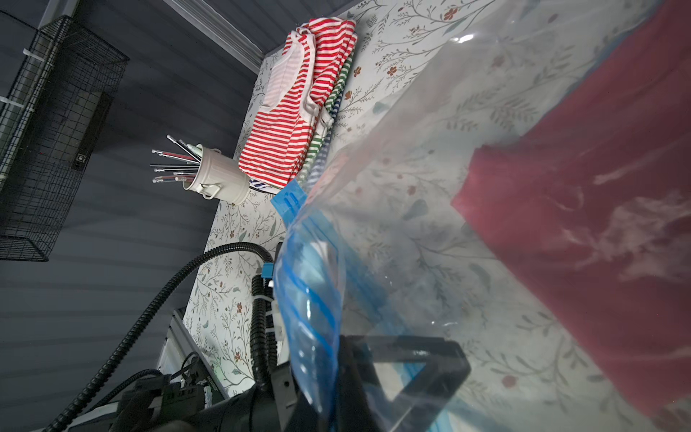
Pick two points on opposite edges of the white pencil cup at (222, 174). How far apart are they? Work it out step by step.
True span ≈ 9.2 cm
Opposite edges: (210, 199), (231, 158)
Span in pixels = sqrt((231 - 210)^2 + (199 - 158)^2) = 46 px
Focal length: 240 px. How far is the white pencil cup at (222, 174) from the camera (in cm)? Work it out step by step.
Depth = focal length * true span / span in pixels = 240 * 9.2 / 46 = 48.0 cm
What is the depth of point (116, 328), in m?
0.584
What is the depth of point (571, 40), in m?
0.217
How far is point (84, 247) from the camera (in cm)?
52.8
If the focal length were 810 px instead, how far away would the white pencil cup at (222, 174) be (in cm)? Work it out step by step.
Depth = focal length * true span / span in pixels = 810 * 9.2 / 46 = 162.0 cm
